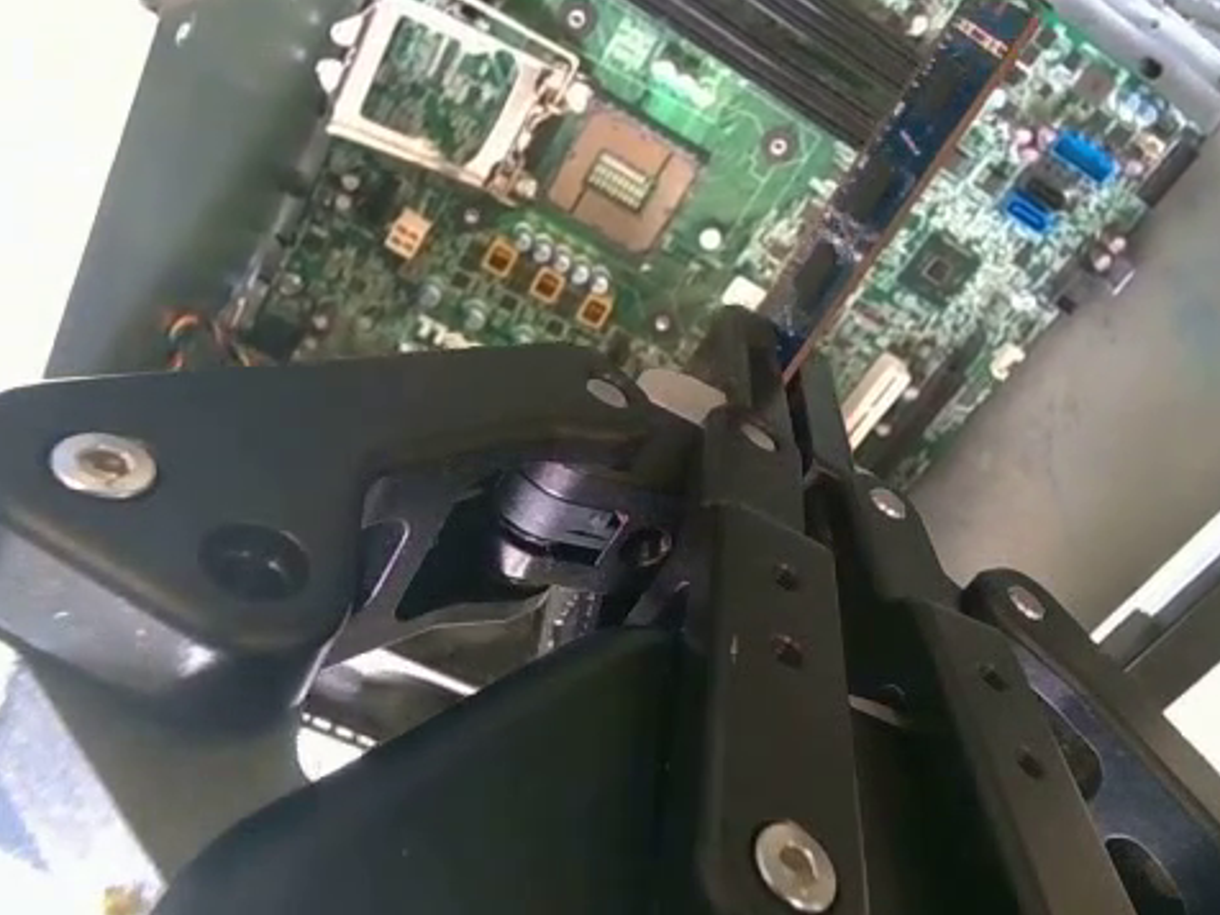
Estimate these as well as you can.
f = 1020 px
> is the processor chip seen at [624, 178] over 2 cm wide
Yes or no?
Yes
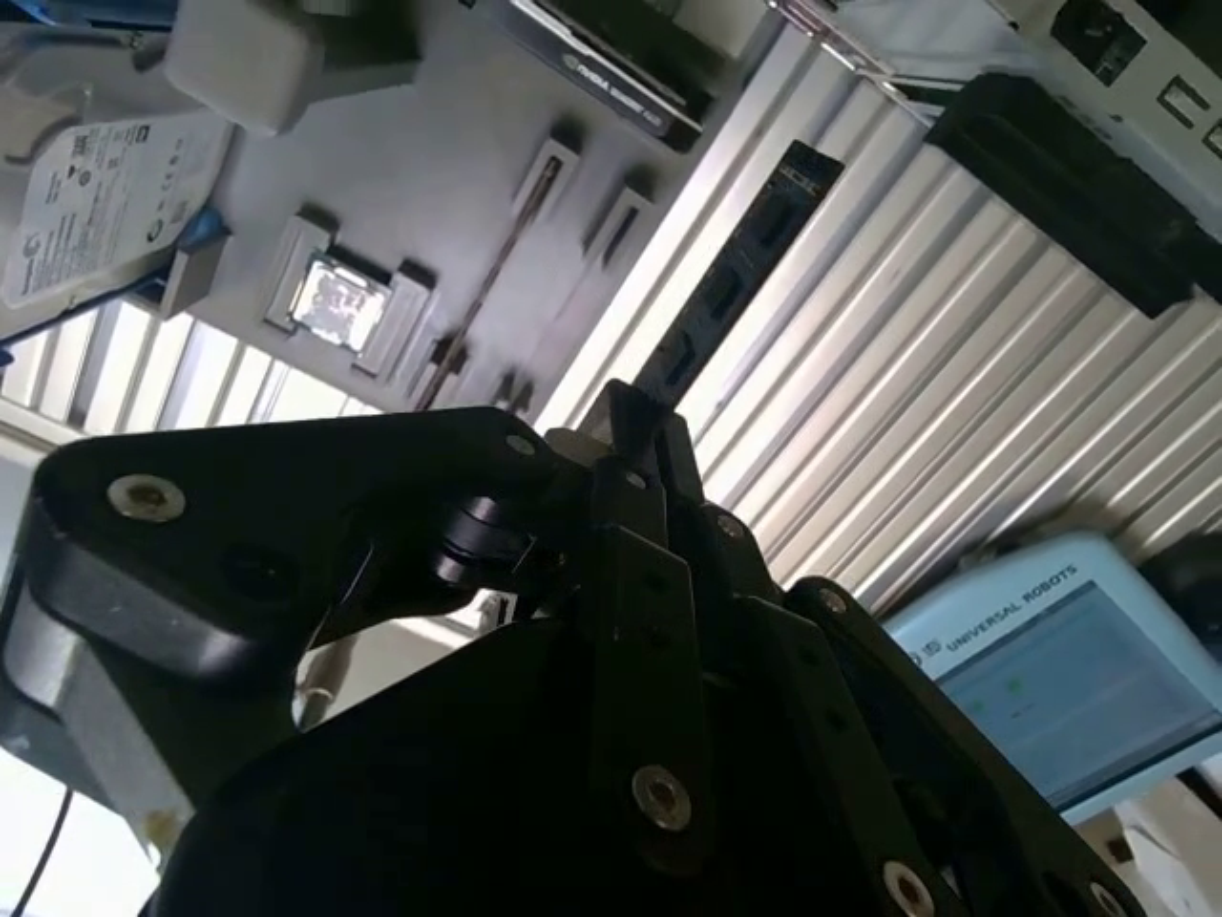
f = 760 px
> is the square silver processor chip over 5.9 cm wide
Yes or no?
No
